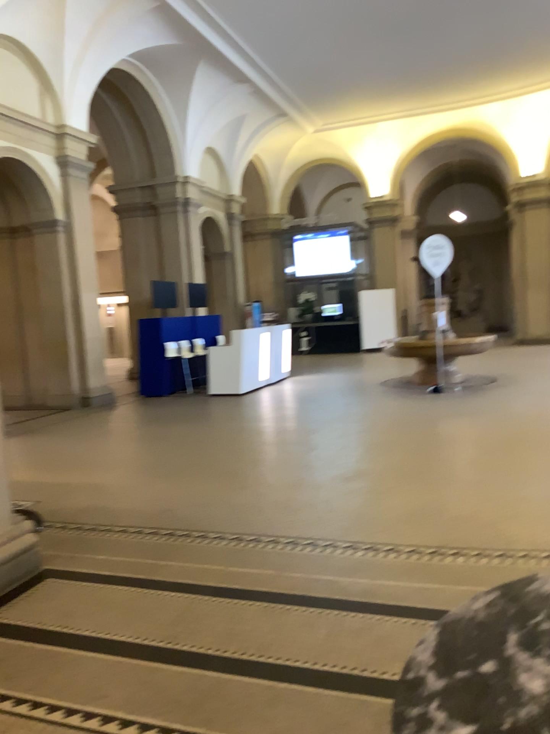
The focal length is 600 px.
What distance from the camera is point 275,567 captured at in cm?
341

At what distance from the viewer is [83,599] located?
3158mm

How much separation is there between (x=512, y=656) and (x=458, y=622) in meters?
0.07

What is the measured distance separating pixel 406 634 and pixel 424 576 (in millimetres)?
560

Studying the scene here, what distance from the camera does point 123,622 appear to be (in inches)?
113

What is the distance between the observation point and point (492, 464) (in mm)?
4949

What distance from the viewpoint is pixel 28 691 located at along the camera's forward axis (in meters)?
2.38

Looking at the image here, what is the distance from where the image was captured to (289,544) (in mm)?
3725

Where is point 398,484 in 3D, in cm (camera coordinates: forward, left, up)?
(472, -97, -98)

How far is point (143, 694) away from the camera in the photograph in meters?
2.33

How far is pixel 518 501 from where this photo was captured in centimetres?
411

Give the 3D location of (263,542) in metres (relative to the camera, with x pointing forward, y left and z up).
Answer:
(3.80, 0.06, -1.15)

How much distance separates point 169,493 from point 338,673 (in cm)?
270

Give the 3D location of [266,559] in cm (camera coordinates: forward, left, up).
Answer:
(353, 4, -117)

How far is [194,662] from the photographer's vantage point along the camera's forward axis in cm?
250
